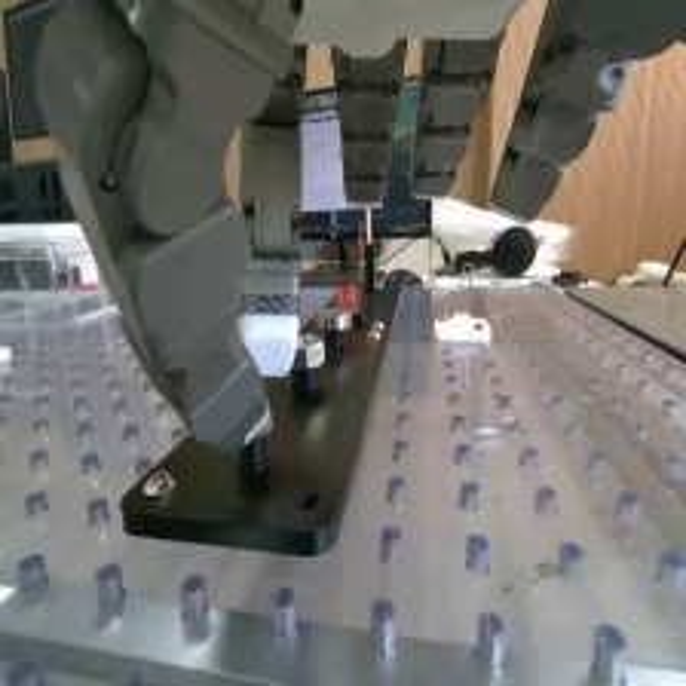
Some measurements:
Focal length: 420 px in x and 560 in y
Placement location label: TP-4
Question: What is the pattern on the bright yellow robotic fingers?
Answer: The fingers are grey, not yellow.

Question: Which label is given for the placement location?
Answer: TP-4

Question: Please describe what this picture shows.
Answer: A grey robotic hand reaches down to a black plate with upright posts, which rests on a clear surface covered with rows of small pegs.

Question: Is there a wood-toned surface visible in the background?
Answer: Yes, a wood-toned surface is visible in the background.

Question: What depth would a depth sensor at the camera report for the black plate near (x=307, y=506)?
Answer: 132 mm.

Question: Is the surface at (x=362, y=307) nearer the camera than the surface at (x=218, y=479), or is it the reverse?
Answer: The surface at (x=218, y=479) is the nearer one.

